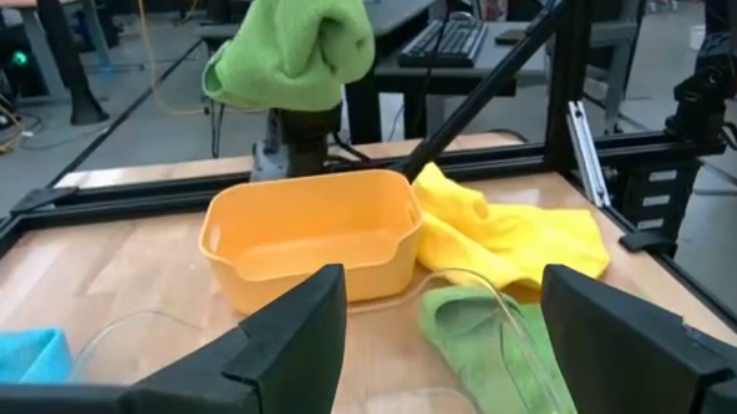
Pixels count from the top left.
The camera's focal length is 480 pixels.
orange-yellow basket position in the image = column 313, row 243
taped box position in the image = not in this picture
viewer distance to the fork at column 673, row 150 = no fork in this image
